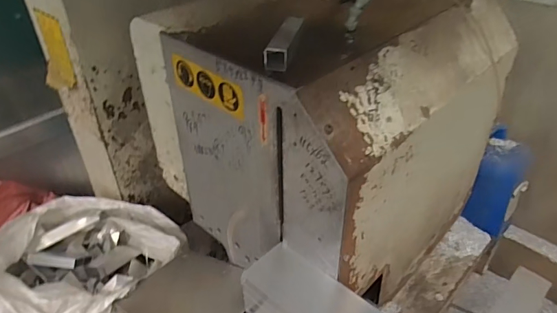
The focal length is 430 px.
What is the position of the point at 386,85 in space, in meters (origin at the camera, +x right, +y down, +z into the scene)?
(0.138, -0.091, 0.548)

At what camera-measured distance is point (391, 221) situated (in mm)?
643

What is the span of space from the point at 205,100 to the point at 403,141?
274 millimetres

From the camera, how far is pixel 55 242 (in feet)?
3.422

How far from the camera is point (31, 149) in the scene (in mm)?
1364

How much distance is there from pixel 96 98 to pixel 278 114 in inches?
23.81

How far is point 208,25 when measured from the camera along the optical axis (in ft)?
2.065

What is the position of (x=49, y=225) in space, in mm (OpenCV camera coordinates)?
(-569, 173, 1072)

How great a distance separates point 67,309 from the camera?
79.4 centimetres

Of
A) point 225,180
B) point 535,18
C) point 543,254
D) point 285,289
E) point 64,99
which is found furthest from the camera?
point 543,254

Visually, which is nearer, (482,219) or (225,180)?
(225,180)

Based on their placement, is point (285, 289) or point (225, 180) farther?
point (225, 180)

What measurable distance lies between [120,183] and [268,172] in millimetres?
653

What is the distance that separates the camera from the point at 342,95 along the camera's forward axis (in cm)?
50.4

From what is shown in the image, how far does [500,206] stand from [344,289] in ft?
2.346

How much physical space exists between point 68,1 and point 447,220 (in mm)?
880

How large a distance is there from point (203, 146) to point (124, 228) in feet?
1.759

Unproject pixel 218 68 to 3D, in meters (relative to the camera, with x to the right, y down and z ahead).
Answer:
(-0.077, -0.112, 0.549)

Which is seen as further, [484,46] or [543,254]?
[543,254]

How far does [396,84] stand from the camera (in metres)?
0.558

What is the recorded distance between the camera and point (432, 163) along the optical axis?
67.4 centimetres

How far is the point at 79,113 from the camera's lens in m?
1.046

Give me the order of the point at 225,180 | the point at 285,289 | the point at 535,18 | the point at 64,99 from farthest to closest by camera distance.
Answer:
the point at 535,18 → the point at 64,99 → the point at 225,180 → the point at 285,289
